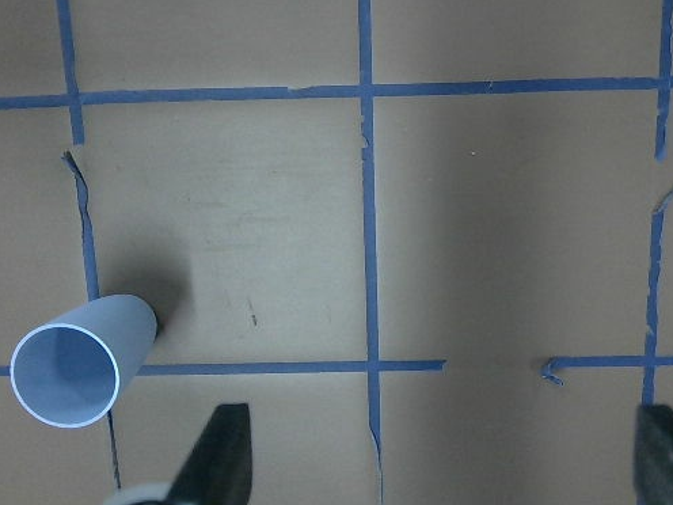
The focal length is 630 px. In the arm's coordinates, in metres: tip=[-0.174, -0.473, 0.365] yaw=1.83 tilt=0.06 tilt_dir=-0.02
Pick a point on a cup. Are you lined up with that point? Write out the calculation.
Cup: at (76, 361)
Going straight down, the gripper lands at: (411, 189)
Error right in the image ≈ -0.274 m
Error up in the image ≈ -0.132 m
Image right, in the arm's axes = (cos(yaw), sin(yaw)) = (cos(1.83), sin(1.83)) = (-0.256, 0.967)
Image up, in the arm's axes = (-sin(yaw), cos(yaw)) = (-0.967, -0.256)
Move = error right * image right + error up * image up = -0.274 * (-0.256, 0.967) + (-0.132) * (-0.967, -0.256) = (0.198, -0.231) m
New position = tip + move = (-0.174, -0.473) + (0.198, -0.231) = (0.024, -0.704) m
Length of the move = sqrt(0.198^2 + (-0.231)^2) = 0.304 m
Lined up (within 0.02 m)? 0.304 >= 0.02, so no
